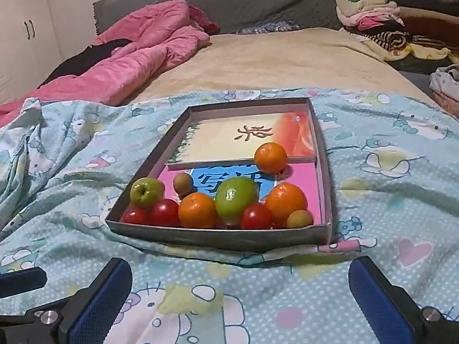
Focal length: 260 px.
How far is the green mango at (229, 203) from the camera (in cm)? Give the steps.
True span ≈ 5.0 cm
Opposite edges: (219, 218), (250, 178)
Span in the image = √((250 − 219)² + (218 − 178)²) = 51 px
Distance from the camera = focal length × true span ÷ span in the image = 260 × 5.0 ÷ 51 = 25.5 cm
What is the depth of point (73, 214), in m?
0.275
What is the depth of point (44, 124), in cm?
44.8
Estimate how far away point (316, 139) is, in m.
0.348
